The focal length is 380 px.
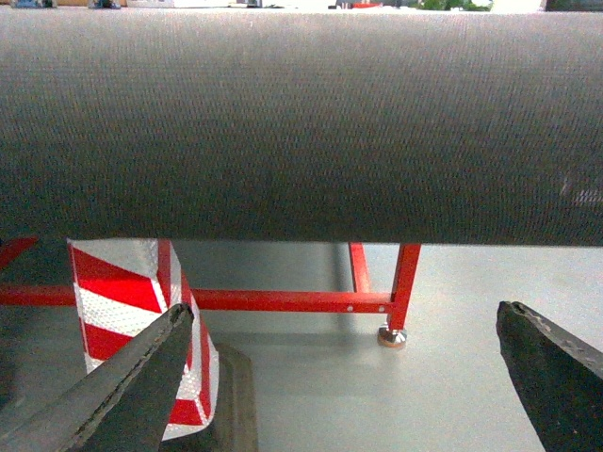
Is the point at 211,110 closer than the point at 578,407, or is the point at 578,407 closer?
the point at 578,407

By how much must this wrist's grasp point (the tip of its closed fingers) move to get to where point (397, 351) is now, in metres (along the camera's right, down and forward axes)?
(0.229, 0.294, 0.908)

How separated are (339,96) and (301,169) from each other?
0.029 meters

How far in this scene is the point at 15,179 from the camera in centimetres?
14.0

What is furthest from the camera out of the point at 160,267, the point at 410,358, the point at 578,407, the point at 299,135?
the point at 410,358

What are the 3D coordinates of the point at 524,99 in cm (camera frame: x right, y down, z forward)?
(7.9, -4.9, 13.7)

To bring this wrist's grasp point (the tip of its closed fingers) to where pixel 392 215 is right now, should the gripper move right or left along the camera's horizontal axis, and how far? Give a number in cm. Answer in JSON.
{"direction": "right", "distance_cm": 2.4}

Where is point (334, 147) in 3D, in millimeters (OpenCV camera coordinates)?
(9, -31, 136)

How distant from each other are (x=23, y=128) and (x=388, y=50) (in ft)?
0.445

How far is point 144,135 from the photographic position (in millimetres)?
136

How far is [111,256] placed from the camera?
19.76 inches

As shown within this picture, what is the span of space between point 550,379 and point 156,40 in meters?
0.163

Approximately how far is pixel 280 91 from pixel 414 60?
50mm

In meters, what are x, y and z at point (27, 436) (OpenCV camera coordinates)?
(-0.043, 0.031, 0.058)

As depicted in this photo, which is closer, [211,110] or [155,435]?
[155,435]

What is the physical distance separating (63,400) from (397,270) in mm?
903

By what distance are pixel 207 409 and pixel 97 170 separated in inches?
27.01

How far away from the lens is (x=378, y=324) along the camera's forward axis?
110.9 centimetres

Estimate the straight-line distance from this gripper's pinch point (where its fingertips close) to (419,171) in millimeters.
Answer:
67

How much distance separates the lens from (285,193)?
14.3 centimetres

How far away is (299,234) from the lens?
0.157 m

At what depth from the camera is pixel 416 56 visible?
13.8cm

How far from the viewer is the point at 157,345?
0.080 meters

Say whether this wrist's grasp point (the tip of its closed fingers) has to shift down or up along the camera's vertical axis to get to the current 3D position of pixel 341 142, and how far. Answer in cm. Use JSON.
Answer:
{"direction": "up", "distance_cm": 5.5}

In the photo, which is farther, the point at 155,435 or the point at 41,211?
the point at 41,211

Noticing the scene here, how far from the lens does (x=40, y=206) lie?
147 millimetres

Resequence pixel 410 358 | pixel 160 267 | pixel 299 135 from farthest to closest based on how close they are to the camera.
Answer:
pixel 410 358 → pixel 160 267 → pixel 299 135
